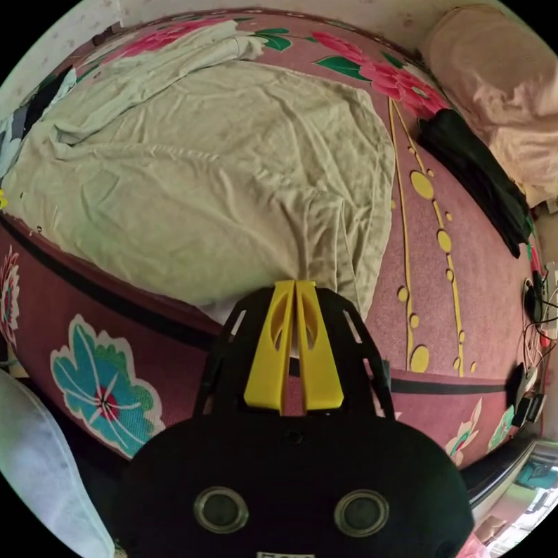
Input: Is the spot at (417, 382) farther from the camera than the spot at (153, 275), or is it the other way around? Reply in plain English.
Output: The spot at (417, 382), I'd say.
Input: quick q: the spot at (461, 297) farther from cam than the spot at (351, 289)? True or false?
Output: true
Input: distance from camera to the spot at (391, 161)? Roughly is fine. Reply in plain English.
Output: I'd estimate 0.24 m.
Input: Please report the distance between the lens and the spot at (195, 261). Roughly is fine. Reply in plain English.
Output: 0.19 m, roughly.
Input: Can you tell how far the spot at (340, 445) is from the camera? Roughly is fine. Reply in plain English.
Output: About 0.04 m from the camera.
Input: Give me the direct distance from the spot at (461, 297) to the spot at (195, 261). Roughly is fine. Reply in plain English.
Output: The distance is about 0.39 m.
